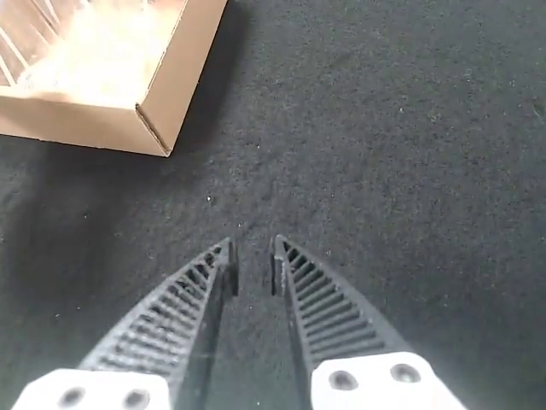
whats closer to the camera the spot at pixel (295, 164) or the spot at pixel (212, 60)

The spot at pixel (295, 164) is closer.

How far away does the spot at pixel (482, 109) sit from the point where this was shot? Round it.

Roughly 24 centimeters.

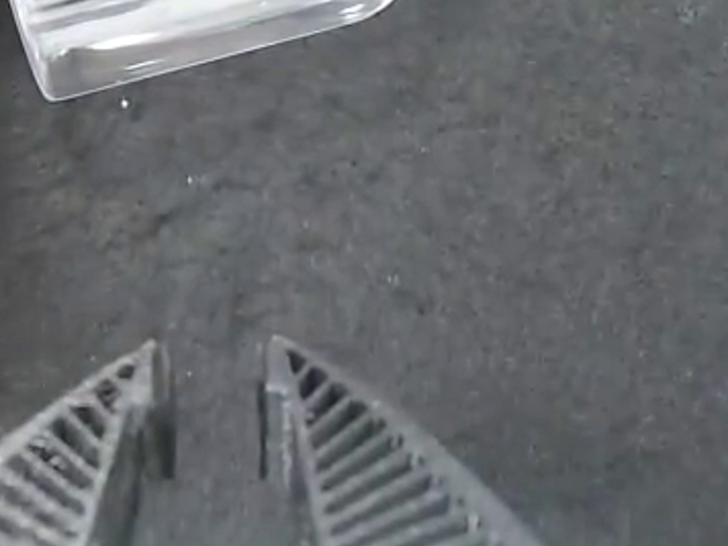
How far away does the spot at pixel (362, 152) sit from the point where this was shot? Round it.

Roughly 22 centimeters.

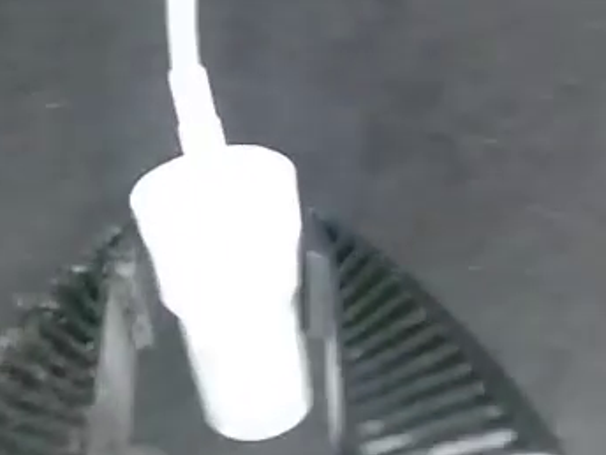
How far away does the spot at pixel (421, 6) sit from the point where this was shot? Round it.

Roughly 16 centimeters.

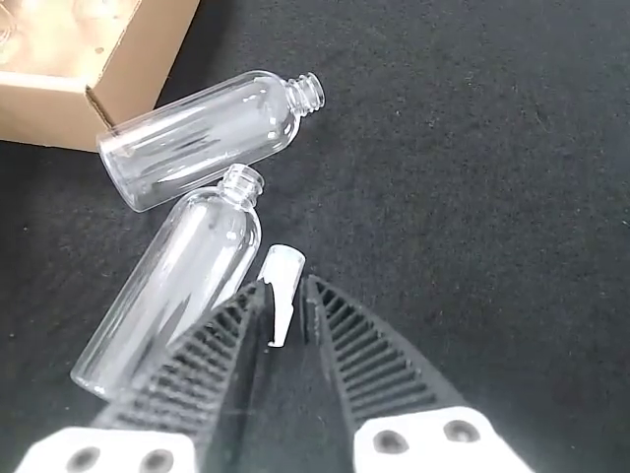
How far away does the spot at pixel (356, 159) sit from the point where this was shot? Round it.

Roughly 24 centimeters.

